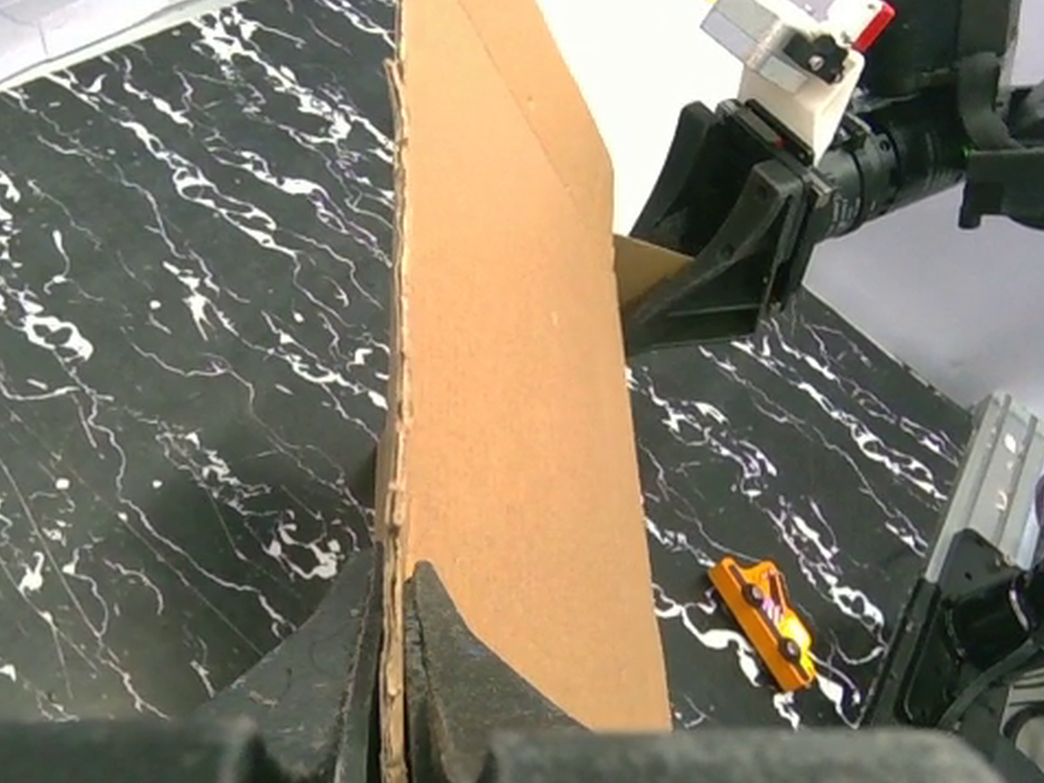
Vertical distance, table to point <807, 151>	0.25 metres
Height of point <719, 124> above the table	0.23 metres
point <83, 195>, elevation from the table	0.00 metres
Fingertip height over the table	0.30 metres
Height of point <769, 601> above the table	0.02 metres
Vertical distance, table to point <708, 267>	0.19 metres
